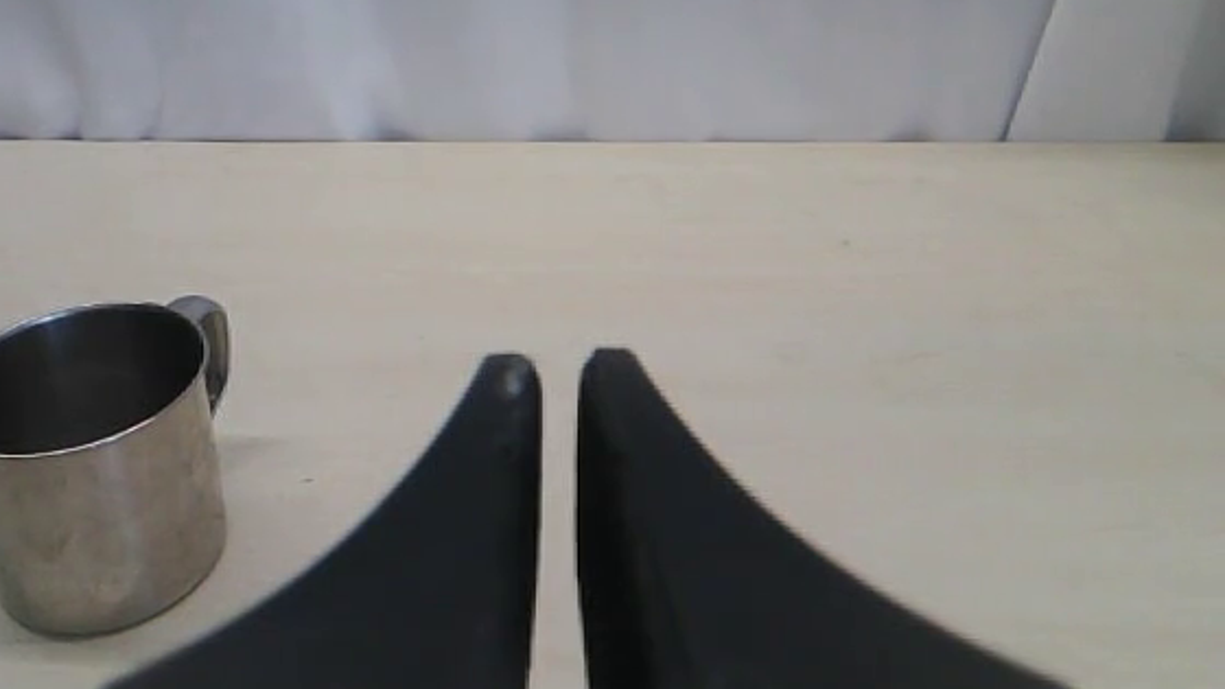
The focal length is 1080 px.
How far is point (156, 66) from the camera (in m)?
0.699
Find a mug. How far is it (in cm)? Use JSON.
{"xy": [75, 418], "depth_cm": 40.2}
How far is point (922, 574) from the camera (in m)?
0.389
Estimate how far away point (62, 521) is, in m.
0.335
